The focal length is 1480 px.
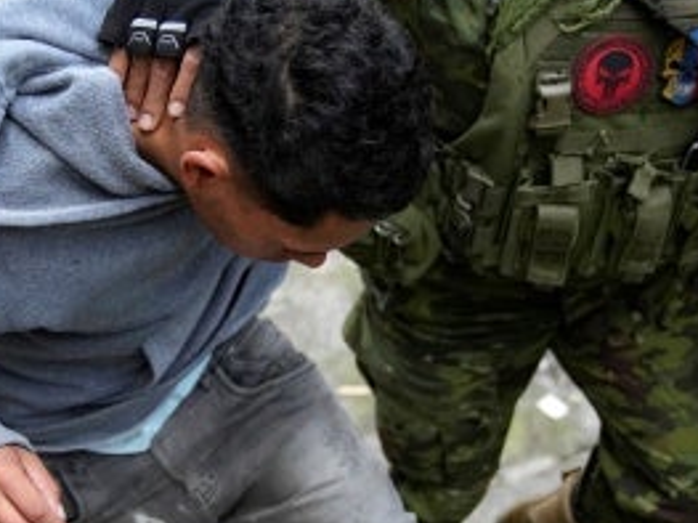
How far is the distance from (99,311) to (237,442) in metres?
0.37

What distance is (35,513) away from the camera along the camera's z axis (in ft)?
5.30

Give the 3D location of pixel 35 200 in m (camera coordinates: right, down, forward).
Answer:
(-0.34, -0.07, 1.60)

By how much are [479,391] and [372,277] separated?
0.27 metres

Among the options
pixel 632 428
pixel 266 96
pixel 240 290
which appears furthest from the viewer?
pixel 632 428

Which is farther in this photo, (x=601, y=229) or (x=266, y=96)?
(x=601, y=229)

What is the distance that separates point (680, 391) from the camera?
7.91 feet

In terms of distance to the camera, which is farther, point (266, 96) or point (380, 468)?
point (380, 468)

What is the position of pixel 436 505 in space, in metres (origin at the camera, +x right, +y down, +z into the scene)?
(0.15, 0.43, 2.66)

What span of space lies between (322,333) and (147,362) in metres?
2.67

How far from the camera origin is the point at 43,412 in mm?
1901

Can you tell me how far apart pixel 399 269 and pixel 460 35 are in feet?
1.39

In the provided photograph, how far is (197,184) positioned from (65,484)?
1.90 ft

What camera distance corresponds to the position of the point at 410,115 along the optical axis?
1552 millimetres

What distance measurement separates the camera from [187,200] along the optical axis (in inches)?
65.8

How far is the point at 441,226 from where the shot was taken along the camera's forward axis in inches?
88.6

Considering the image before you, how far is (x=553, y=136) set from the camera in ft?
7.01

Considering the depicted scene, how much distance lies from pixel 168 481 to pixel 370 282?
0.62 m

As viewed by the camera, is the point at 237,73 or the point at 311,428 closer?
the point at 237,73

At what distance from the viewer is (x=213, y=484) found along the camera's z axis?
2013 millimetres

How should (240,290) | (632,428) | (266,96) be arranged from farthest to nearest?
(632,428) → (240,290) → (266,96)

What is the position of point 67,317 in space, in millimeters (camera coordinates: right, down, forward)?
(-329, 66, 1717)

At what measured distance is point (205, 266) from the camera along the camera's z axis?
187cm
